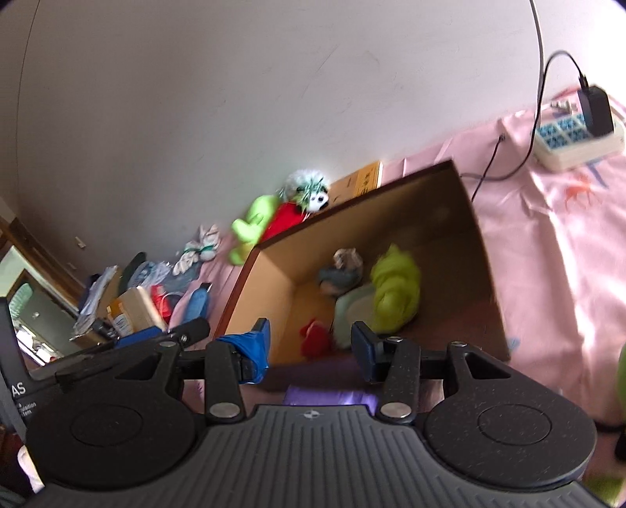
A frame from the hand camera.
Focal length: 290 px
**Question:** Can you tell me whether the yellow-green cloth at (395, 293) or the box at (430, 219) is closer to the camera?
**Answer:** The yellow-green cloth sits closer.

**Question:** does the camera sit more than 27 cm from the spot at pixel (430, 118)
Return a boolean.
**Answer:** True

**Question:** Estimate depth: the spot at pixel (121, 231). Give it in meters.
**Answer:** 1.071 m from the camera.

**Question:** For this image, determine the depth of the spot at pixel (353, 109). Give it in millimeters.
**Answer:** I'd estimate 536 mm.

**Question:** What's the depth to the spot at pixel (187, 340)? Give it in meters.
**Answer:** Close to 0.195 m.

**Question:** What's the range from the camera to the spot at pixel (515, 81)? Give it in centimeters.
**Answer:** Approximately 38.3 cm.

